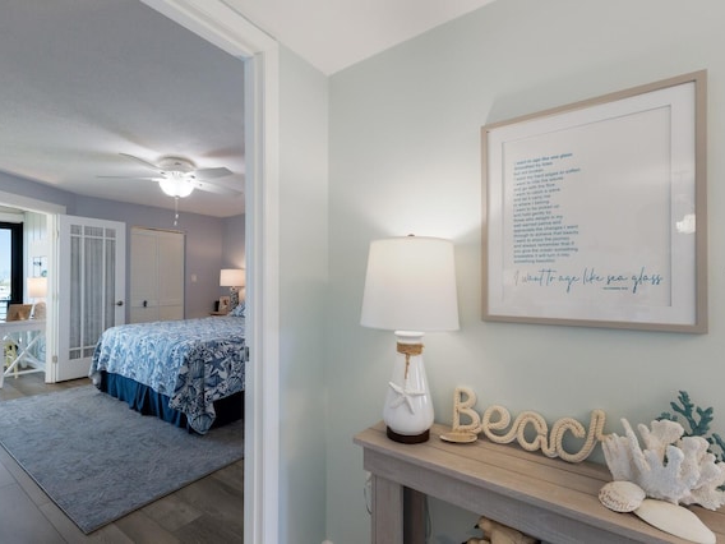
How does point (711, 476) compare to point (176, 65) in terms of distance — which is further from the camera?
point (176, 65)

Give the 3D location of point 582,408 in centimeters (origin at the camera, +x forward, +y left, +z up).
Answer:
(109, -67, -41)

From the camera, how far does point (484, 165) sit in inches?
49.2

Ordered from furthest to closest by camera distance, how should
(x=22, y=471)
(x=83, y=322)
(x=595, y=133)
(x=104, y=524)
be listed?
(x=83, y=322) → (x=22, y=471) → (x=104, y=524) → (x=595, y=133)

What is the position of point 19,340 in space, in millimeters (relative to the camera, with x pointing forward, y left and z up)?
(4908, 4675, -931)

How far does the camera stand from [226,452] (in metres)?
2.72

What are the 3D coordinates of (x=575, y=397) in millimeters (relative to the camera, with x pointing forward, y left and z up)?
(1102, -655, -387)

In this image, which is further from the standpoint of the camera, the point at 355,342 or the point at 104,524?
the point at 104,524

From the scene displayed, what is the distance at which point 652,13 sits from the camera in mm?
1003

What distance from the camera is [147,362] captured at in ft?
10.8

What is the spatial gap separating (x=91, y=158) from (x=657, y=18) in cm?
414

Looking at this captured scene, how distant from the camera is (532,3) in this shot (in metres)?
1.18

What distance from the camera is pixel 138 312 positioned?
208 inches

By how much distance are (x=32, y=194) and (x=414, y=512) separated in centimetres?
517

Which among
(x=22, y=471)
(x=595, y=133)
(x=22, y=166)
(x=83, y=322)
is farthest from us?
(x=83, y=322)

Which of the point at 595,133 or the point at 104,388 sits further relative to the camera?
the point at 104,388

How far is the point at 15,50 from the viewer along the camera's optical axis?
1792mm

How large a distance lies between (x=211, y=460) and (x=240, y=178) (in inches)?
112

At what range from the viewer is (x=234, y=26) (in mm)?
1275

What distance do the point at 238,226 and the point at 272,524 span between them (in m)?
5.52

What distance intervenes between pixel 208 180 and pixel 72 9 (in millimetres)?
2489

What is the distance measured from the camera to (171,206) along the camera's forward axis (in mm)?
5429

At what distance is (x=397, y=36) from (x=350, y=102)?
327 millimetres
